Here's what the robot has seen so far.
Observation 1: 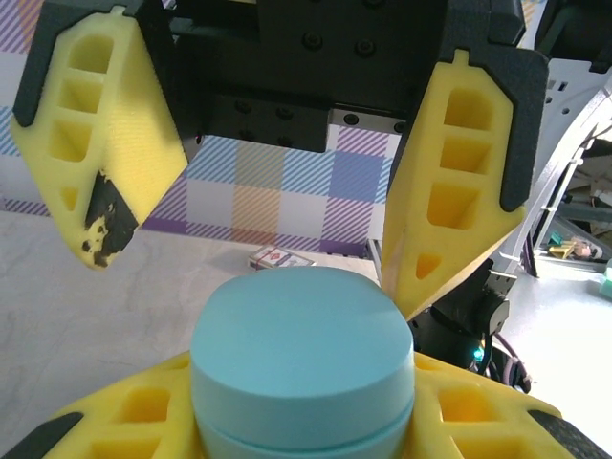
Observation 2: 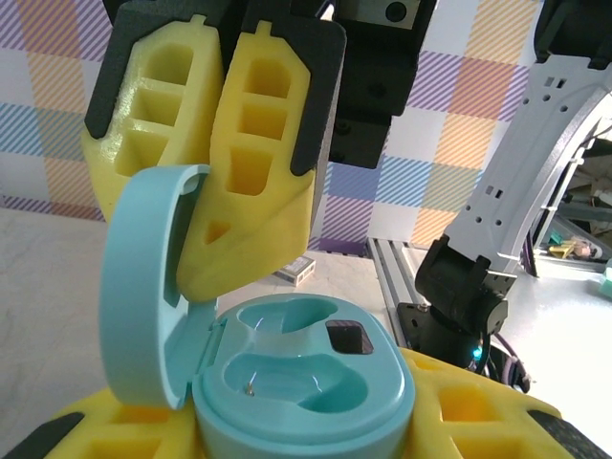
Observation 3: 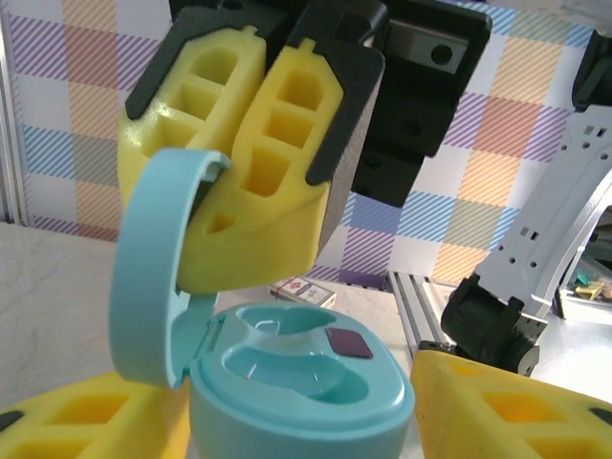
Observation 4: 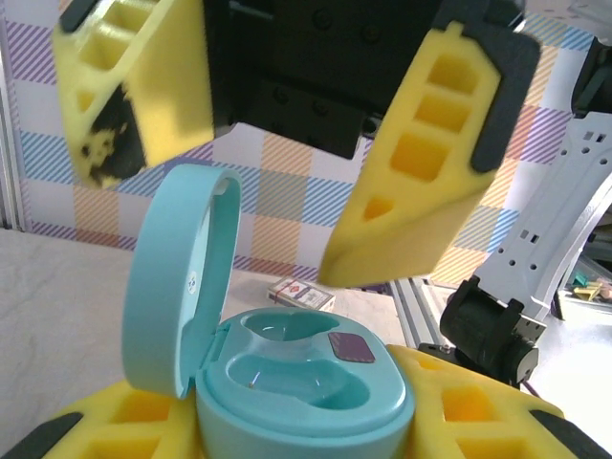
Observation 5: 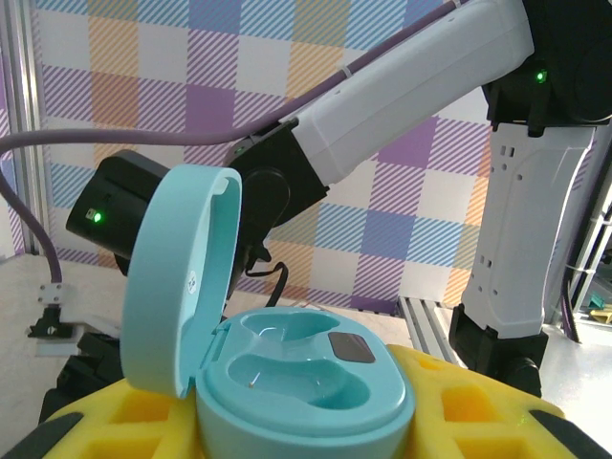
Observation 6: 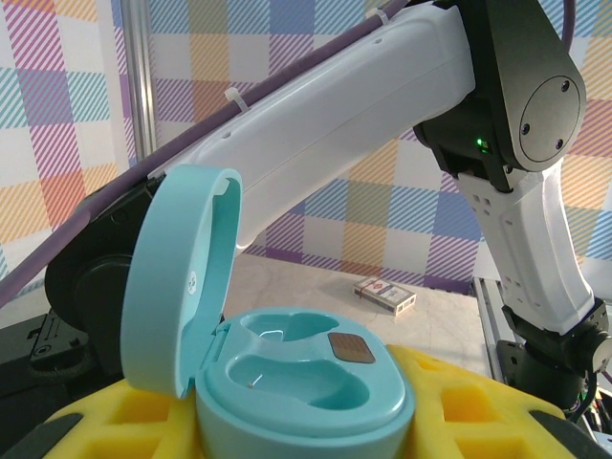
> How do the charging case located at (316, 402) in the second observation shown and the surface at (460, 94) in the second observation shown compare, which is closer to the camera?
charging case located at (316, 402) in the second observation shown
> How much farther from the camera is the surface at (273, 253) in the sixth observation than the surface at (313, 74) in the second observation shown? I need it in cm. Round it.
78
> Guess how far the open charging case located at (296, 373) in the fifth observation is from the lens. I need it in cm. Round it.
7
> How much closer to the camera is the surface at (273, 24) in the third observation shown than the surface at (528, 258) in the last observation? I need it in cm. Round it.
21
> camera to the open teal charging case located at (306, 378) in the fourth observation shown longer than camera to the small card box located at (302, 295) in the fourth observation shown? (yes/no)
No.
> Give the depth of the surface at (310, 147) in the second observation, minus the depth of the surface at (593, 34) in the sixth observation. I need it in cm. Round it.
-48
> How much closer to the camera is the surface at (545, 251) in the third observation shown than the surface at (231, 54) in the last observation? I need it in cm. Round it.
41
